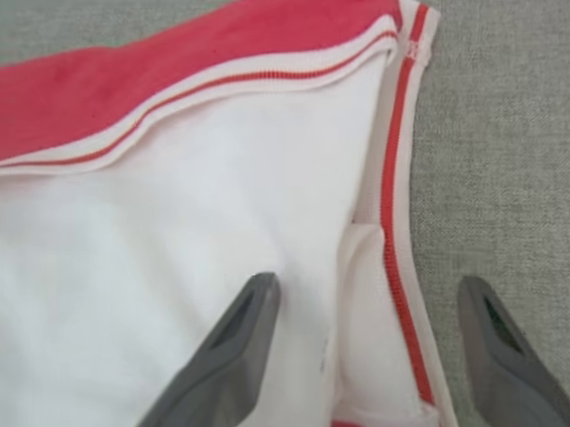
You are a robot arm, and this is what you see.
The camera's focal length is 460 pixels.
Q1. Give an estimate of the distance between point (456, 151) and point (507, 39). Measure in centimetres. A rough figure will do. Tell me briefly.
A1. distance from point (456, 151) to point (507, 39) is roughly 4 cm

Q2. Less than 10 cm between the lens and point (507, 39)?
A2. No.

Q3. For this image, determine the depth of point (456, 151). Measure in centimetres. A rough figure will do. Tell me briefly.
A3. Point (456, 151) sits 13 cm from the camera.

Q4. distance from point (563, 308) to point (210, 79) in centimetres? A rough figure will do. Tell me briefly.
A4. The vector from point (563, 308) to point (210, 79) has a length of 12 cm.

